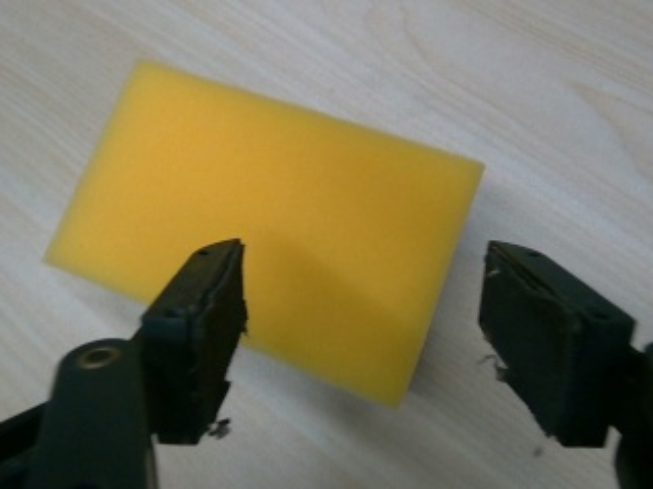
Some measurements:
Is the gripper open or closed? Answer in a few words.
It is open.

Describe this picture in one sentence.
A yellow, sponge-like rectangular block lies on a pale wood-grain surface, with the two dark jaws of a gripper in front of it.

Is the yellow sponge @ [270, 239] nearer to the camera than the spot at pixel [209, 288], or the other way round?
The spot at pixel [209, 288]

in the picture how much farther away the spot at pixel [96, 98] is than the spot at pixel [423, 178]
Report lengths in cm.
5.3 cm

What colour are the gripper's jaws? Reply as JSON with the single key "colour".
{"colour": "black"}

